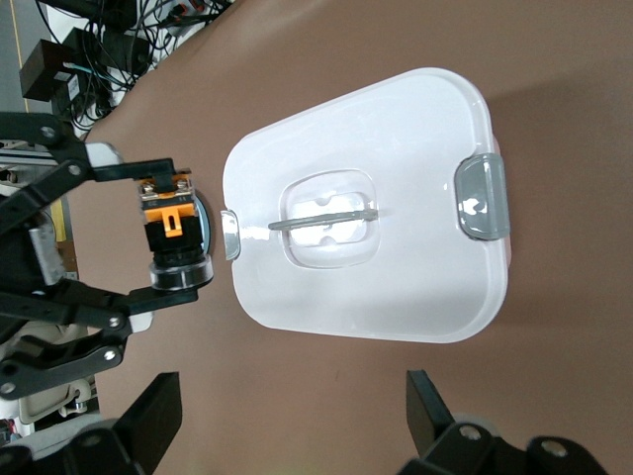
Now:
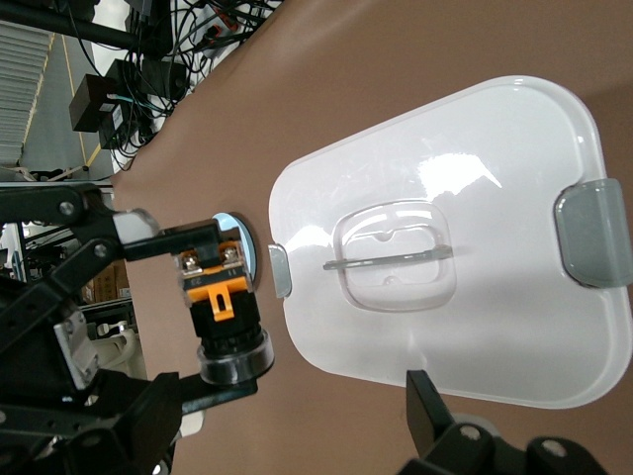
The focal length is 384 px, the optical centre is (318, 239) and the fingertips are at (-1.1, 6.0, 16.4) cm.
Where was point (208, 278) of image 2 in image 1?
[162, 202]
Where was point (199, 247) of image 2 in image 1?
[156, 176]
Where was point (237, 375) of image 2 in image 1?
[181, 283]
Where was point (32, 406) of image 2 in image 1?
[9, 292]
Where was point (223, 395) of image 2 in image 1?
[169, 299]
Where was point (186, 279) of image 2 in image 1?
[144, 201]
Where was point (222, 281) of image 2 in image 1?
[174, 205]
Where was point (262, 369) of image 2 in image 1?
[202, 281]
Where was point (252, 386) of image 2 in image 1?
[194, 294]
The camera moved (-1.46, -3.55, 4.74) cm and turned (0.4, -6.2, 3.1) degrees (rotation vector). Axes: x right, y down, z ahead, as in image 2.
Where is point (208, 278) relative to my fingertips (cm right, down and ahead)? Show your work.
In image 1: (162, 202)
Lens distortion: small
Corrected for the turn = (162, 202) rotated by (-0.4, 6.2, -3.1) degrees = (207, 213)
Disparity in y = 213 − 278 = -65 px
Pixels from centre = 213 − 239 = -26 px
Depth = (focal length × move down − pixels from centre × move ahead) ÷ disparity = (384 × (-3.55) − (-26) × 4.74) ÷ (-65) = (-1363.2 − (-123.24)) ÷ (-65) = -1239.96 ÷ (-65) = 19.1 cm
Right of the camera = (x − centre x) × depth ÷ focal length = (208 − 318) × 19.1 ÷ 384 = -5.5 cm
Down from the camera = (y − centre y) × depth ÷ focal length = (278 − 239) × 19.1 ÷ 384 = 1.9 cm
From the fingertips = (right, down, depth) − fingertips = (-5.5, 1.9, 19.1) − (-1.1, 6.0, 16.4) = (-4.4, -4.1, 2.7) cm
Would the fingertips close on that exact spot? no
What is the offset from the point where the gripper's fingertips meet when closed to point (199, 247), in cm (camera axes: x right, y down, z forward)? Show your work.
In image 1: (156, 176)
Lens distortion: small
Corrected for the turn = (156, 176) rotated by (-0.4, 6.2, -3.1) degrees = (200, 189)
Disparity in y = 189 − 247 = -58 px
Pixels from centre = 189 − 239 = -50 px
Depth = (focal length × move down − pixels from centre × move ahead) ÷ disparity = (384 × (-3.55) − (-50) × 4.74) ÷ (-58) = (-1363.2 − (-237)) ÷ (-58) = -1126.2 ÷ (-58) = 19.4 cm
Right of the camera = (x − centre x) × depth ÷ focal length = (199 − 318) × 19.4 ÷ 384 = -6.0 cm
Down from the camera = (y − centre y) × depth ÷ focal length = (247 − 239) × 19.4 ÷ 384 = 0.4 cm
From the fingertips = (right, down, depth) − fingertips = (-6.0, 0.4, 19.4) − (-1.1, 6.0, 16.4) = (-4.9, -5.6, 3.0) cm
Would the fingertips close on that exact spot? no
